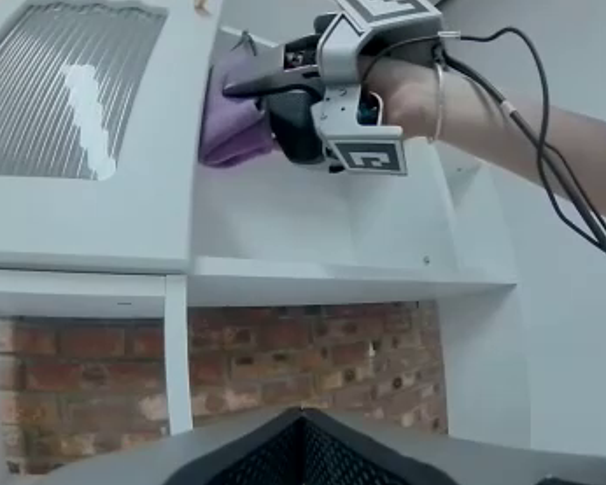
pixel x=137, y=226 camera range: 6.6 inches
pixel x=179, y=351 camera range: 6.7 inches
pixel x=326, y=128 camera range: 7.3 inches
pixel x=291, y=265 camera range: 9.6 inches
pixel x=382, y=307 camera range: 28.7 inches
